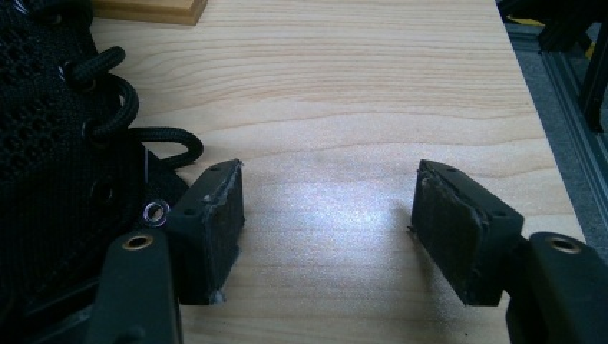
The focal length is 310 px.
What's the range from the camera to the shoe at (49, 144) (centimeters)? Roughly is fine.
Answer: roughly 8 cm
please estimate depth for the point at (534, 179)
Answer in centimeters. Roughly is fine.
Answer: roughly 12 cm
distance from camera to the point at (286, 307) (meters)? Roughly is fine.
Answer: roughly 0.09 m
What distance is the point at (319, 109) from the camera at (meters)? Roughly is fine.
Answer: roughly 0.13 m
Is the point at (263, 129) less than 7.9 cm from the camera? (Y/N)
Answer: N
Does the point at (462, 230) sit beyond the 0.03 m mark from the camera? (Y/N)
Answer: Y
